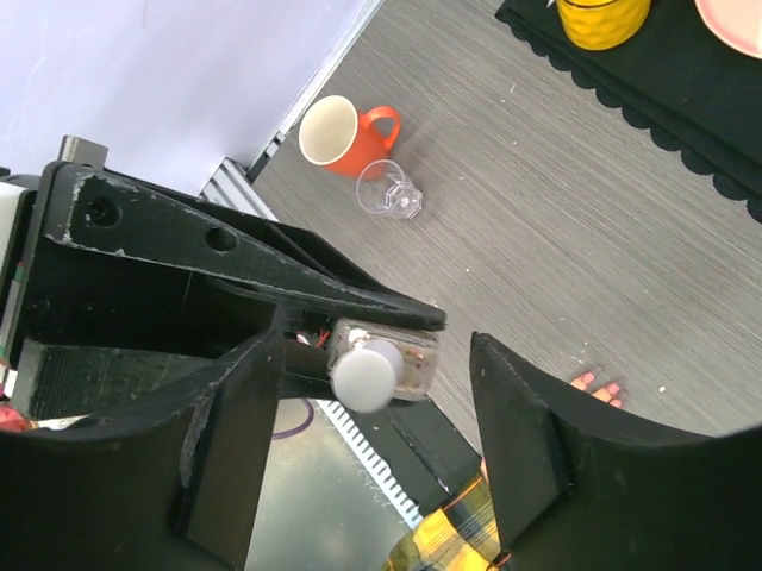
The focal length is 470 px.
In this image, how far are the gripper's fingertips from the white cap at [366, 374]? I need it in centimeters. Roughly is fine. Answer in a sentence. The gap between the jaw tips and the white cap at [366, 374] is about 1 centimeter.
